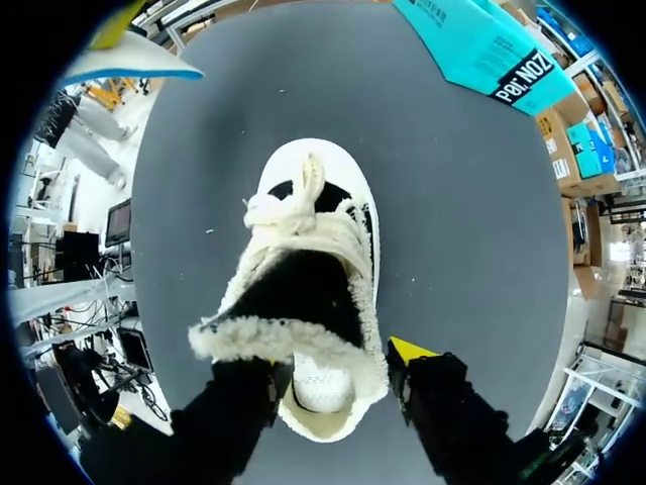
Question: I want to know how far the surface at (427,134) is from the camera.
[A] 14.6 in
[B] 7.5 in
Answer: [B] 7.5 in

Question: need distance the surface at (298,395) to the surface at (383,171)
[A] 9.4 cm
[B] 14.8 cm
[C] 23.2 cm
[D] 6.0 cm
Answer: [C] 23.2 cm

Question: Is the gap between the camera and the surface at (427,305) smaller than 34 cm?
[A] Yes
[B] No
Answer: [A] Yes

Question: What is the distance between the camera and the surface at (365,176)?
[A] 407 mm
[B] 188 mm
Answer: [B] 188 mm

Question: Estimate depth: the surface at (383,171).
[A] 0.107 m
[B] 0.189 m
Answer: [B] 0.189 m

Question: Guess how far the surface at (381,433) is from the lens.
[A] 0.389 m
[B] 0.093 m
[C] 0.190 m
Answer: [C] 0.190 m

